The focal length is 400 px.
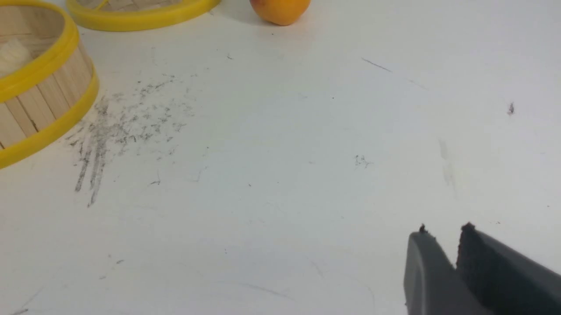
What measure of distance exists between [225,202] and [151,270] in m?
0.070

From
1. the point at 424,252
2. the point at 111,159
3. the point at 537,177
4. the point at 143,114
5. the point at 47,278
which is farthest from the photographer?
the point at 143,114

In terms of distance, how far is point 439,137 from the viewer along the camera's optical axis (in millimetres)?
341

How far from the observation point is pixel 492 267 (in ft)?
0.295

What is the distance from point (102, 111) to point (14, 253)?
6.40 inches

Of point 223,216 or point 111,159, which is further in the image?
point 111,159

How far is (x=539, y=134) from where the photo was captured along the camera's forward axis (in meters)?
0.338

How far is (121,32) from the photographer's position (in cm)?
51.8

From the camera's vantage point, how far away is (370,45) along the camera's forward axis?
0.463m

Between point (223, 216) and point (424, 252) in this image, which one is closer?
point (424, 252)

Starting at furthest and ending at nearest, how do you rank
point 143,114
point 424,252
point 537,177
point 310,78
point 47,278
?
point 310,78 → point 143,114 → point 537,177 → point 47,278 → point 424,252

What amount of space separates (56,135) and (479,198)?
35.8 cm

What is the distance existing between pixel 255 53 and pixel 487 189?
0.290 metres

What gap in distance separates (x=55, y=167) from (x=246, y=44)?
252mm

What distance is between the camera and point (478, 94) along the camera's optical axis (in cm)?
38.3

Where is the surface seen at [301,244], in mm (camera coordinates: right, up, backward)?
(8, -54, -268)

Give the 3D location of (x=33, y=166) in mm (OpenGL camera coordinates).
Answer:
(-215, -1, -336)

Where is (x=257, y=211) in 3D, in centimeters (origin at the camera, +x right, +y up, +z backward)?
(-2.2, -3.4, -29.0)

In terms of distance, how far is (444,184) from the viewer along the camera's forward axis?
0.987 ft

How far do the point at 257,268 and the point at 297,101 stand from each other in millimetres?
189

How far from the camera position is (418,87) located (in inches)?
15.67

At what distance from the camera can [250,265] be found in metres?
0.258

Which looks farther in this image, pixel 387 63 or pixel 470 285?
pixel 387 63
